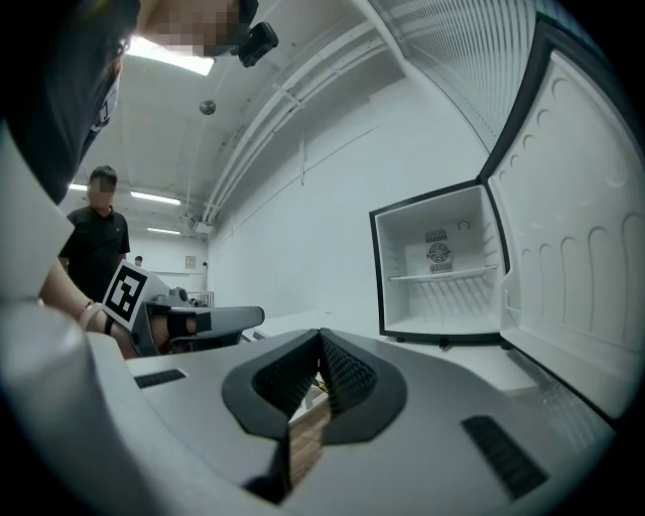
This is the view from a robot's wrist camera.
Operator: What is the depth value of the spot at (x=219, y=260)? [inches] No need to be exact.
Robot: Approximately 158in.
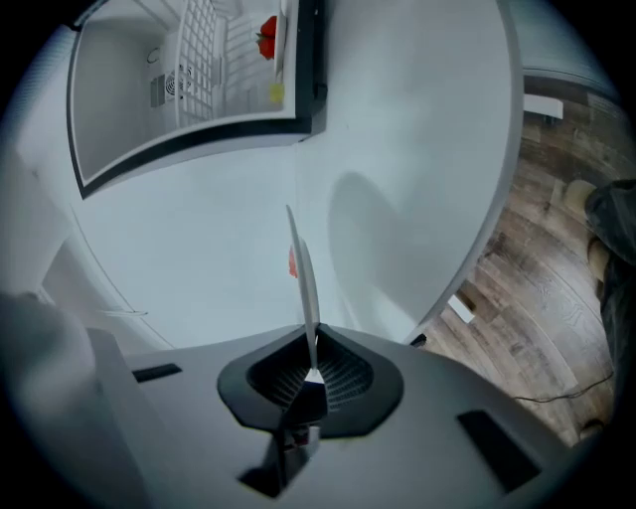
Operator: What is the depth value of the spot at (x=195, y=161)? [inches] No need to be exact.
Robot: Approximately 16in.
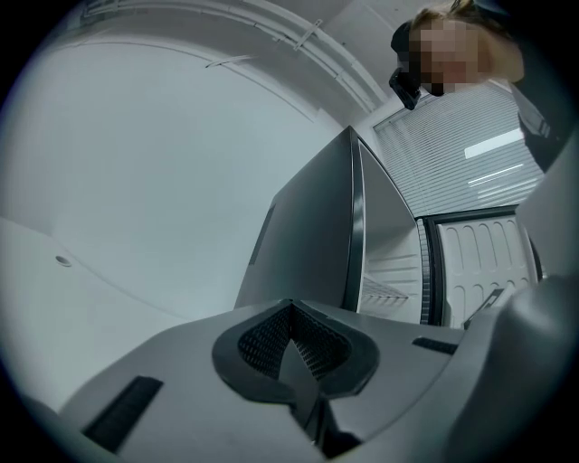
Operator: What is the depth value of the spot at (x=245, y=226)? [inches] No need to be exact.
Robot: Approximately 18in.
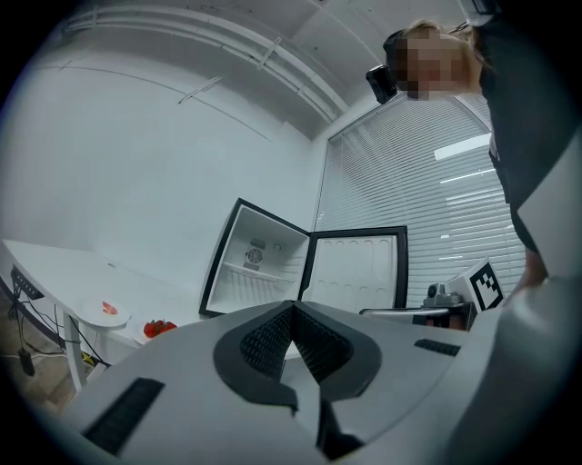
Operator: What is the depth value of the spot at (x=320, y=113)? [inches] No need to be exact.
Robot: Approximately 48in.
